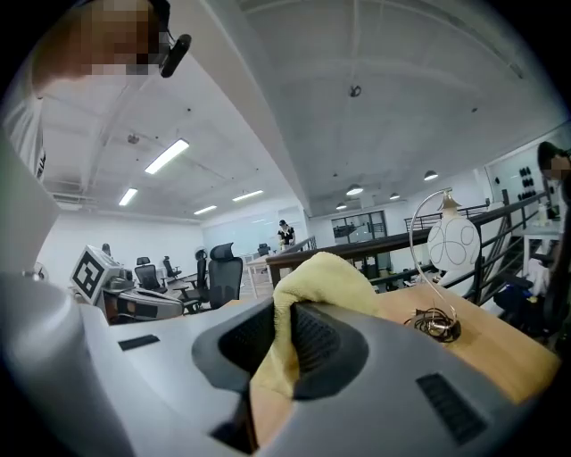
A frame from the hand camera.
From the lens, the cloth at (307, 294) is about nine centimetres away.
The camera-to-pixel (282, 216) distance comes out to five hundred thirty-nine centimetres.
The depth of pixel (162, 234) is four hundred twenty centimetres.
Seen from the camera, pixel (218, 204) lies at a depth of five hundred seventy-seven centimetres.
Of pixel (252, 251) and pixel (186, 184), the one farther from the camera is pixel (252, 251).
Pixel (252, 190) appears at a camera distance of five hundred forty-three centimetres.
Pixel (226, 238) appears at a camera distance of five hundred fifty-eight centimetres.
